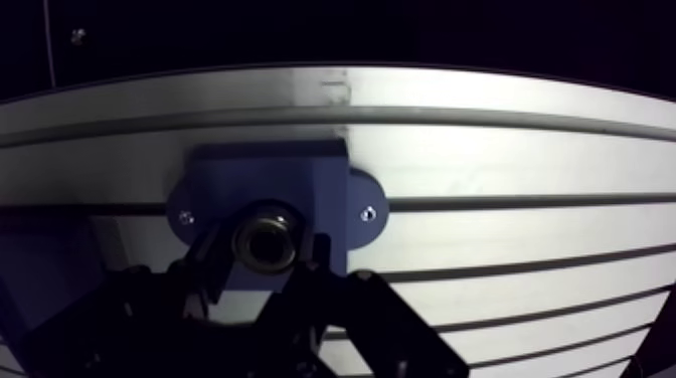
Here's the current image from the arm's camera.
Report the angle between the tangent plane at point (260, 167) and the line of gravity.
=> 86 degrees.
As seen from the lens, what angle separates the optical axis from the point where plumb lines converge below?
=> 25 degrees.
